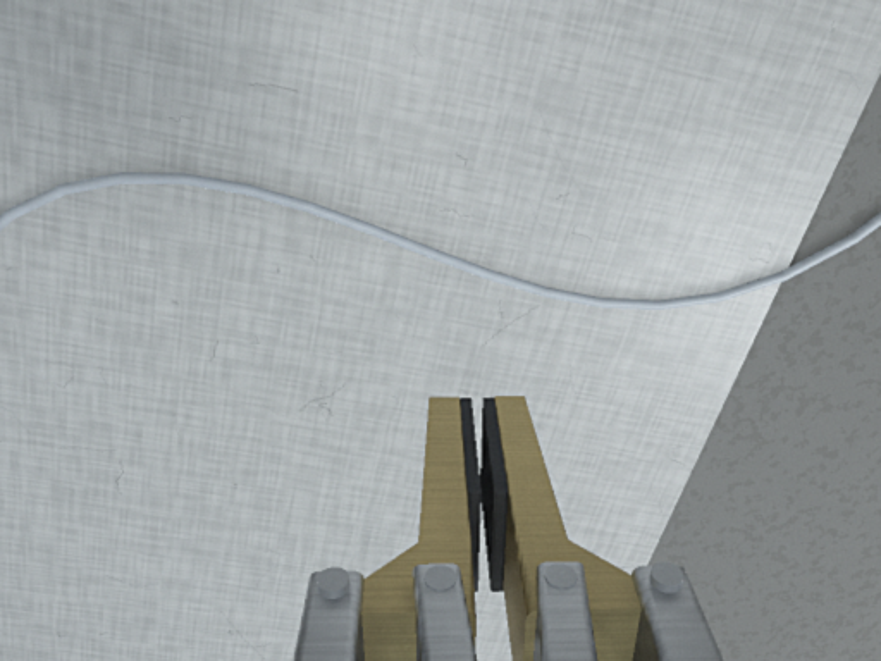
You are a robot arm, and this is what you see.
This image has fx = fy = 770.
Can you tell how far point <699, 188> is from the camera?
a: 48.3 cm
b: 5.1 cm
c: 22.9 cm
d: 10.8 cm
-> c
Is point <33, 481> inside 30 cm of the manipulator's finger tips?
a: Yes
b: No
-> a
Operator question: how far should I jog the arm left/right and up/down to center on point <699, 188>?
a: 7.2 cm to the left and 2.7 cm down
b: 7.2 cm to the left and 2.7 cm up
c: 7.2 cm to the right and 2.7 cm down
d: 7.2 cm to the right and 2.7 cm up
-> d
